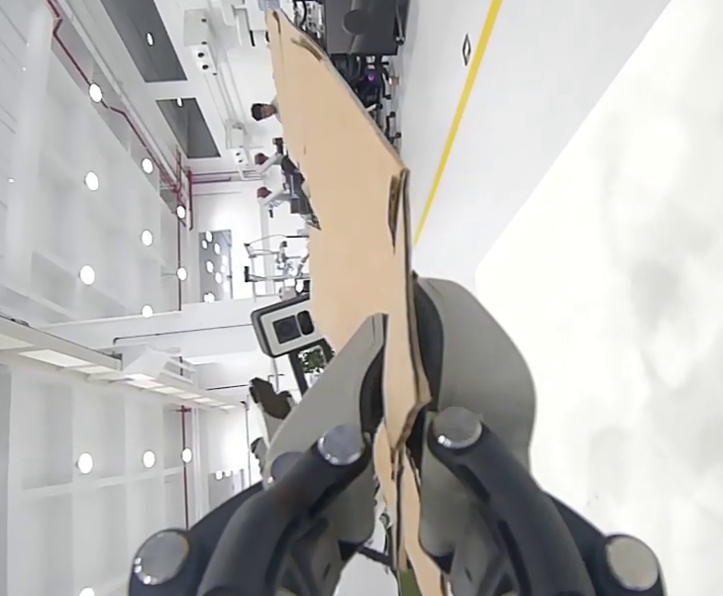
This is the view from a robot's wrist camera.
The spot at pixel x=217, y=186 vs the spot at pixel x=73, y=174, which is nearer the lens?
spot at pixel x=73, y=174
The spot at pixel x=94, y=342 vs the spot at pixel x=669, y=127, which is nearer the lens?
spot at pixel x=669, y=127
The spot at pixel x=402, y=47 vs the spot at pixel x=120, y=63, which is nearer the lens?
spot at pixel x=402, y=47
how far away is the spot at pixel x=217, y=186 from the spot at pixel x=120, y=63
[m] Number only.
2.20
